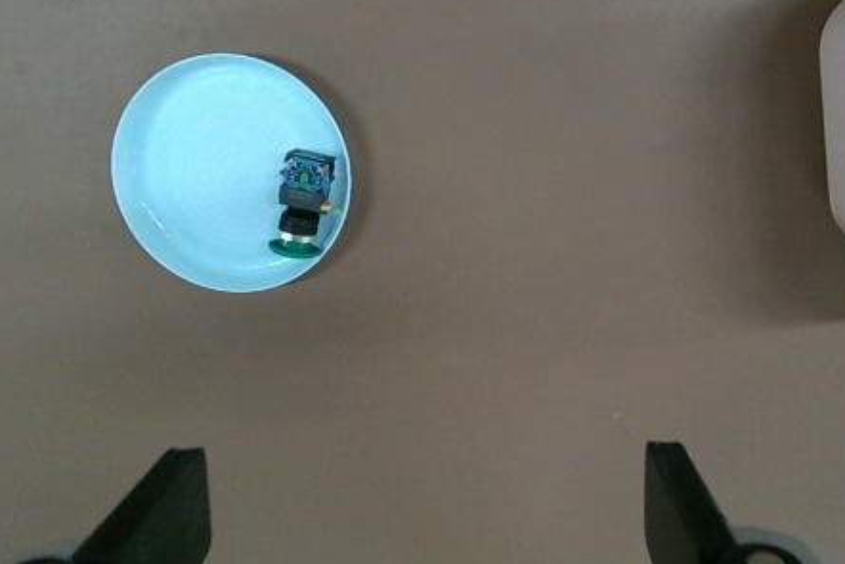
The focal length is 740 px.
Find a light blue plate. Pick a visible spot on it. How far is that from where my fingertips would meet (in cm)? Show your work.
Where the fingertips would meet: pixel (431, 458), depth ≈ 16.4 cm
Light blue plate: pixel (207, 132), depth ≈ 57.1 cm
Forward = object depth - fingertip depth = 57.1 - 16.4 = 40.7 cm
Right of the fingertips ≈ -19.9 cm
Down from the fingertips ≈ -9.7 cm
Straight-line distance = √(forward² + right² + down²) = √(40.7² + (-19.9)² + (-9.7)²) = 46.3 cm
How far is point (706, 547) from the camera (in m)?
0.113
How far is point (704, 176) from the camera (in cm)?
56.1
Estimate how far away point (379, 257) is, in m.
0.586
